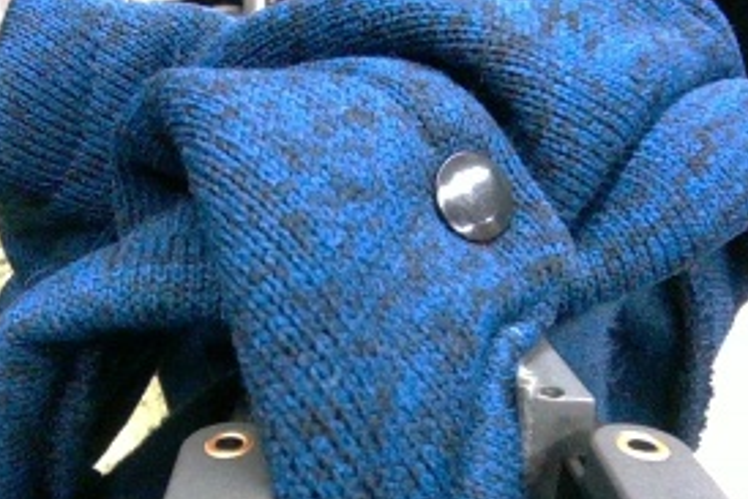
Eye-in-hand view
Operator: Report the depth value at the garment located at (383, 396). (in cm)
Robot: 7.0 cm
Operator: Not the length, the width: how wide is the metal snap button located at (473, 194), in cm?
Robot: 1.2 cm
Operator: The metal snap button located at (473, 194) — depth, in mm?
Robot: 79 mm
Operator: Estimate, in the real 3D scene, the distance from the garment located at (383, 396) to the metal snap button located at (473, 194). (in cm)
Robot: 3.0 cm
